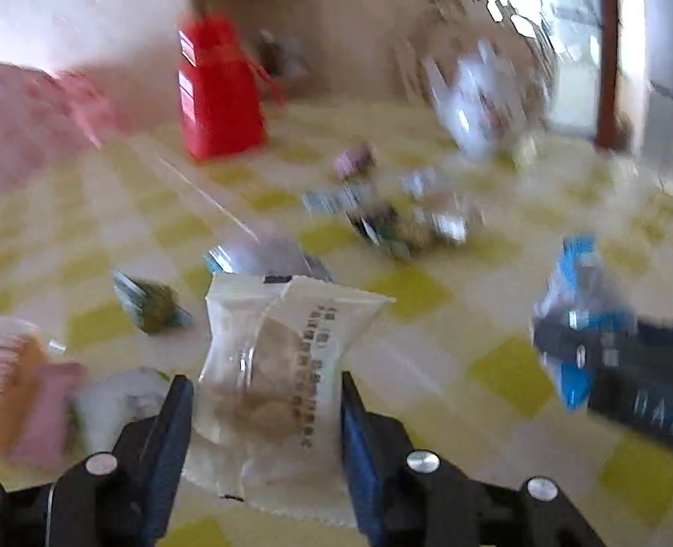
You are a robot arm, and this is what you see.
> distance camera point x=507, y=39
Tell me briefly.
Point x=507, y=39 lies at roughly 43 inches from the camera.
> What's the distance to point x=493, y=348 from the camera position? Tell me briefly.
Seen from the camera, point x=493, y=348 lies at a depth of 10 inches.
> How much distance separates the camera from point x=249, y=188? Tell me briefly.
Looking through the camera, point x=249, y=188 is about 20 inches away.
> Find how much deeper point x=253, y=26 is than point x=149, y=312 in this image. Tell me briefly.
Depth-wise, point x=253, y=26 exceeds point x=149, y=312 by 36 inches.
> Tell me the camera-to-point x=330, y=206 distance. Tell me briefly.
Looking through the camera, point x=330, y=206 is about 18 inches away.
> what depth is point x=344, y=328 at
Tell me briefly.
The camera sees point x=344, y=328 at a depth of 5 inches.
